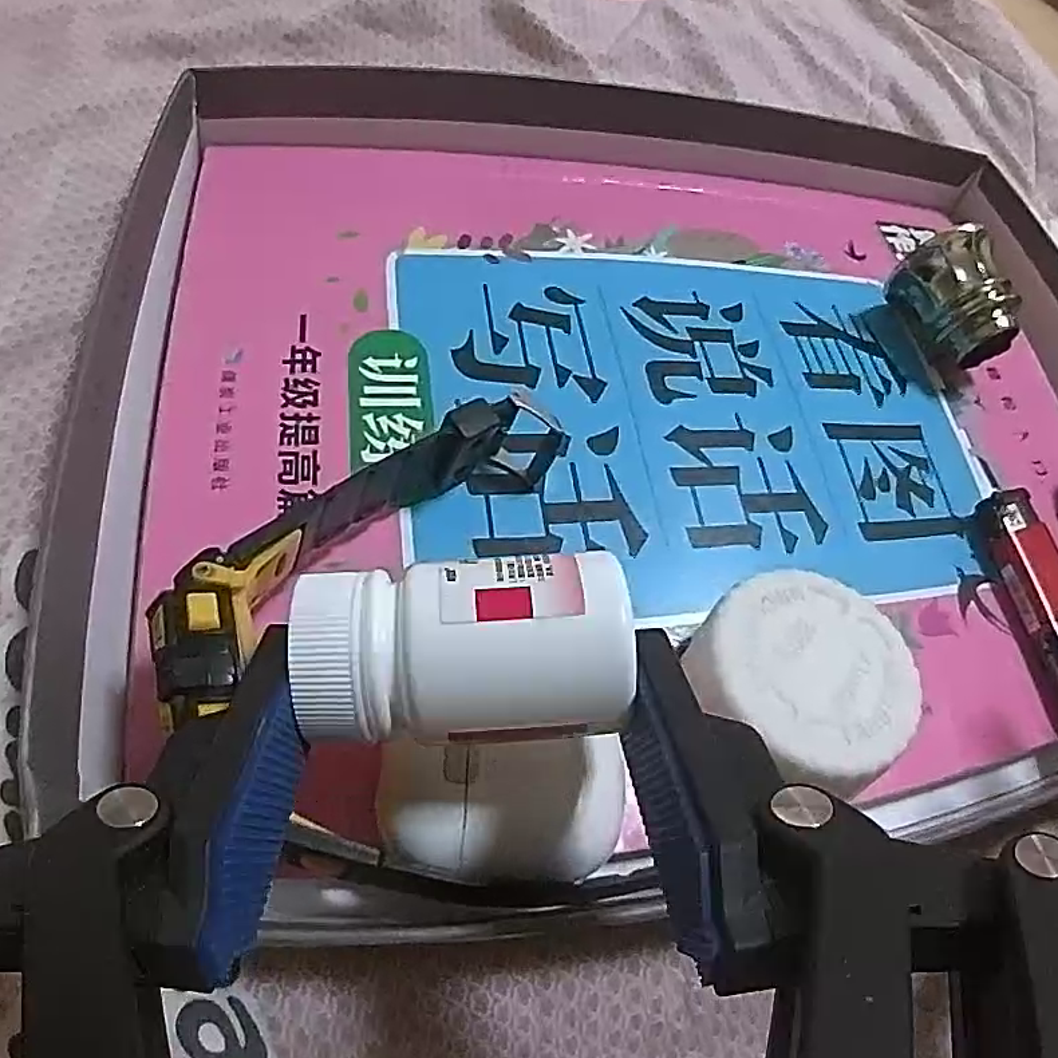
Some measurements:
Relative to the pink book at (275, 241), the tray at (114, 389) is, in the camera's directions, 0.9 in left, 1.7 in down and 2.1 in back.
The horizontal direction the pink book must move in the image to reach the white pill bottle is right.
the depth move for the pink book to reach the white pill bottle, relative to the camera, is closer
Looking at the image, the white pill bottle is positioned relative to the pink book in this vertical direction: down.
